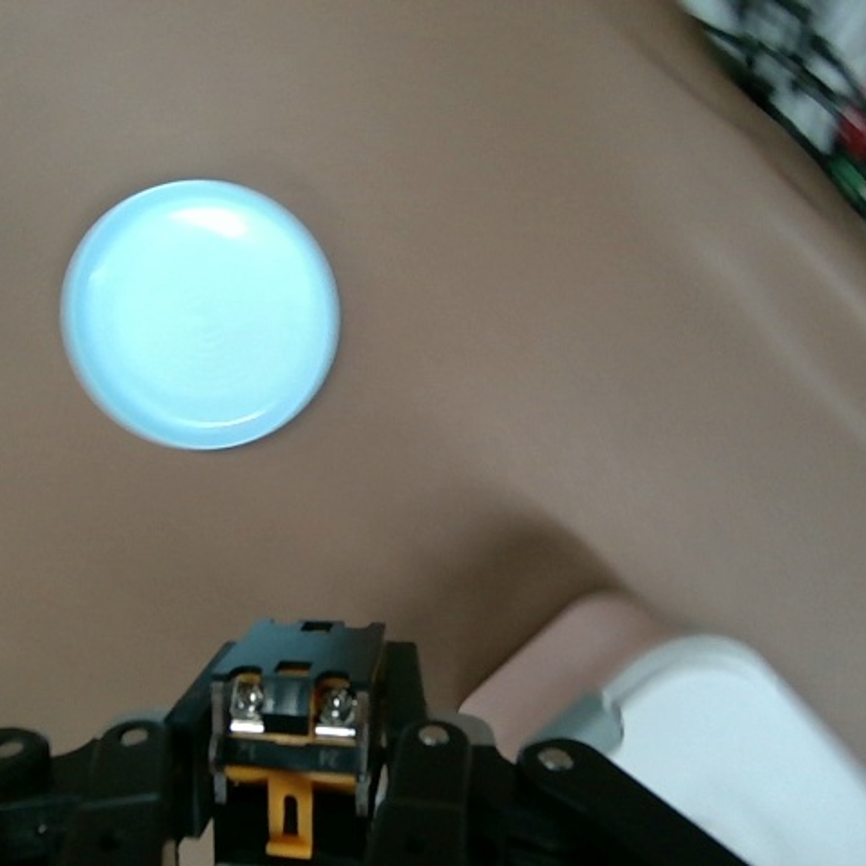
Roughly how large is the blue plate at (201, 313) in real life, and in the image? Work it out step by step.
Real span: about 19.5 cm
Opposite edges: (60, 315), (340, 315)
Span in the image = 340 - 60 = 280 px
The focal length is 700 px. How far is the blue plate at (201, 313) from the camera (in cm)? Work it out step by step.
Distance from the camera = focal length * real span / span in the image = 700 * 19.5 / 280 = 48.8 cm
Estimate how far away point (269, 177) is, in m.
0.492
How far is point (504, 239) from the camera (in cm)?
51.3
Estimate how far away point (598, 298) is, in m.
0.527
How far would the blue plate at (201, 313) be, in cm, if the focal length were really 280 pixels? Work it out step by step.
Distance from the camera = focal length * real span / span in the image = 280 * 19.5 / 280 = 19.5 cm
